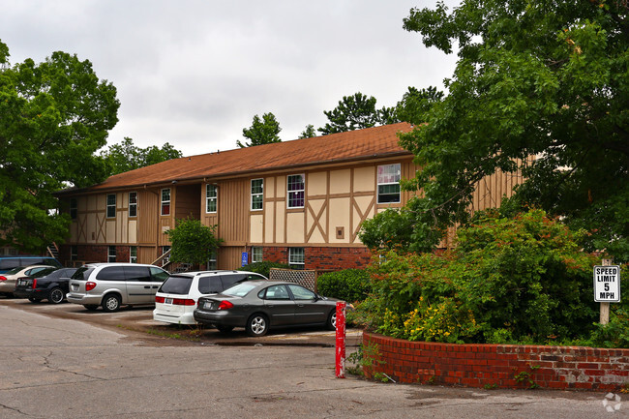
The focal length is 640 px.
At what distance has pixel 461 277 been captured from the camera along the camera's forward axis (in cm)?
912

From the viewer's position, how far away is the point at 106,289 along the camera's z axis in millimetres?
20672

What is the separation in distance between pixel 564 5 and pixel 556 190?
3.73 m

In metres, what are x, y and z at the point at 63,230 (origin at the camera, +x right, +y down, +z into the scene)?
(-14.10, 1.20, 35.84)

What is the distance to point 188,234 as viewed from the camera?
27.6m

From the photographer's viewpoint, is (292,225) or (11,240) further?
(11,240)

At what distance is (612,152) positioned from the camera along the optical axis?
41.1 ft

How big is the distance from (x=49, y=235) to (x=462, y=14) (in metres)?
28.8

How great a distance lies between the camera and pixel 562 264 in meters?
8.73

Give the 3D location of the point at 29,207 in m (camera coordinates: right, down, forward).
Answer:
(-14.86, -0.10, 33.28)

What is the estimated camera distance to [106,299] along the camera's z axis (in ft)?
68.0

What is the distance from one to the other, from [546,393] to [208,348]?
24.1 feet

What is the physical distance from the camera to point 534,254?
8.55 metres

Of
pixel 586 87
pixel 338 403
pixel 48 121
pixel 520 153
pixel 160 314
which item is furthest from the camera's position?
pixel 48 121

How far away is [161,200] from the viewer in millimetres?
32375

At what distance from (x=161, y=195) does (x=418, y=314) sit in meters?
25.3

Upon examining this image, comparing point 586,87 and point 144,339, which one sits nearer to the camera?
point 586,87

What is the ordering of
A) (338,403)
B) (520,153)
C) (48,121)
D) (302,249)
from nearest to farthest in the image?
1. (338,403)
2. (520,153)
3. (302,249)
4. (48,121)

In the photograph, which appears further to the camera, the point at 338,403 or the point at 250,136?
the point at 250,136

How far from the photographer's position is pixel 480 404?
7113 mm

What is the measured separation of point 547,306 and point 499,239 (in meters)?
1.11

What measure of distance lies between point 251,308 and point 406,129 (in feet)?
42.7

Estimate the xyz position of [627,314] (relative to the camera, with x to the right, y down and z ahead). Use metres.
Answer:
(4.08, 1.37, 8.31)
